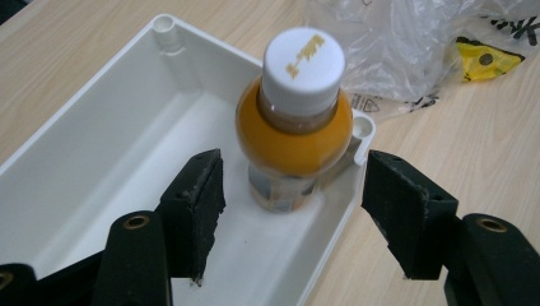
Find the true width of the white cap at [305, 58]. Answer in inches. approximately 1.1 inches
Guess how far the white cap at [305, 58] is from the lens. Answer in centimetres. approximately 9.7 centimetres
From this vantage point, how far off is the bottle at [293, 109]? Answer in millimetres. approximately 102 millimetres
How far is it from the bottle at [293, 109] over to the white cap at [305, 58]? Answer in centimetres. approximately 1.8 centimetres
